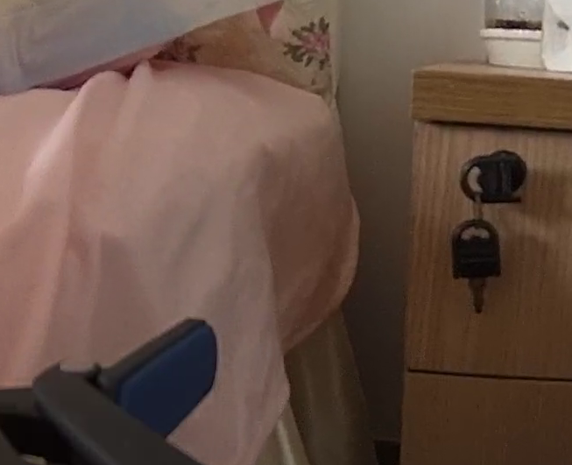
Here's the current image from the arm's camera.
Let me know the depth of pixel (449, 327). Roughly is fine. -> Approximately 35 cm
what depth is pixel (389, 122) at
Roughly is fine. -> Approximately 76 cm
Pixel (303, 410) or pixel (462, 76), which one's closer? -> Pixel (462, 76)
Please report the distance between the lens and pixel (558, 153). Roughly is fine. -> Approximately 31 cm
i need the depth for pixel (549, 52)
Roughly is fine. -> Approximately 42 cm
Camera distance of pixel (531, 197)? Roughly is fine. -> Approximately 32 cm
